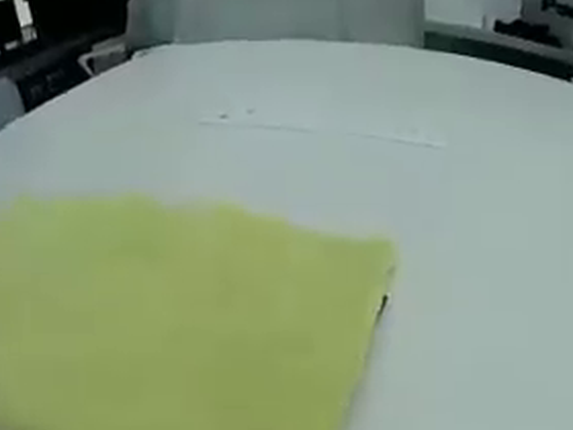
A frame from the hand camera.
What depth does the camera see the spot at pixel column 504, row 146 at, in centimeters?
46.5
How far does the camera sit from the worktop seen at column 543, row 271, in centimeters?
27.6
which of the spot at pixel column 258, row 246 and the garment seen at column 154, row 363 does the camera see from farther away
spot at pixel column 258, row 246
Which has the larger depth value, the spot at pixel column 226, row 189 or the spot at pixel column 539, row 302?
spot at pixel column 226, row 189
